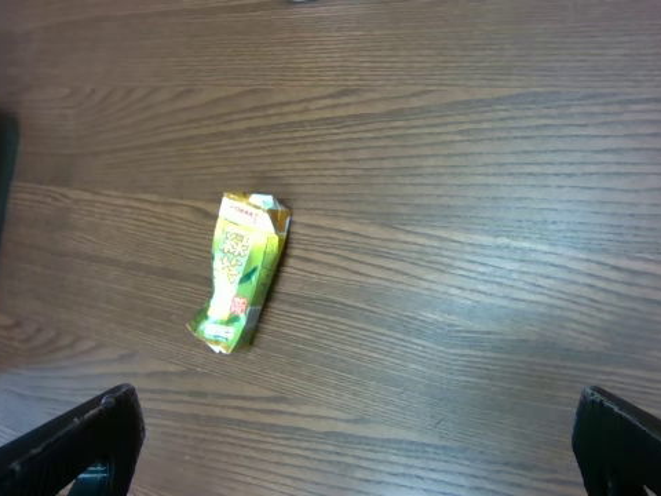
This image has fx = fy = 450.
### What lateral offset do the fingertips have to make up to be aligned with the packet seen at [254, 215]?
left 8.9 cm

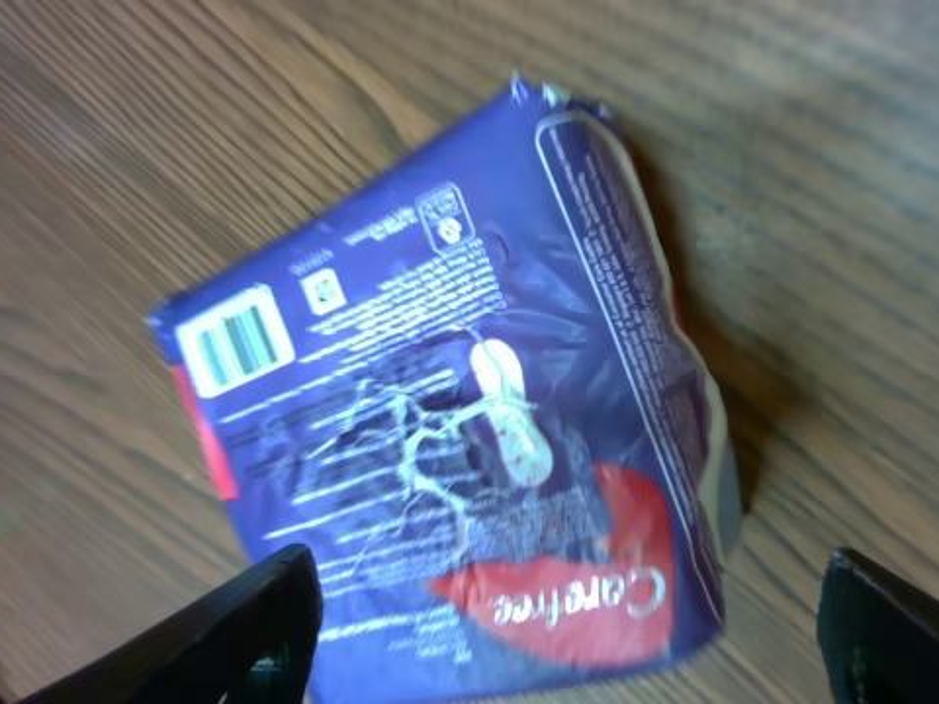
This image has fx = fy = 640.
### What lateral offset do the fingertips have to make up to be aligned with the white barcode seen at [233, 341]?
left 7.7 cm

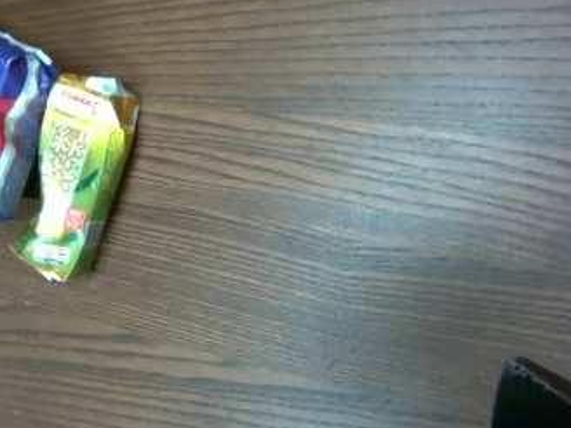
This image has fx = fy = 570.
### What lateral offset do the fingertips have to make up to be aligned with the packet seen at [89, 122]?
left 8.7 cm

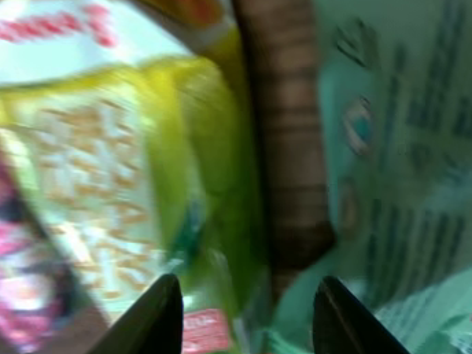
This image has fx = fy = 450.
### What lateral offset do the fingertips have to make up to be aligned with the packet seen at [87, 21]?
left 3.1 cm

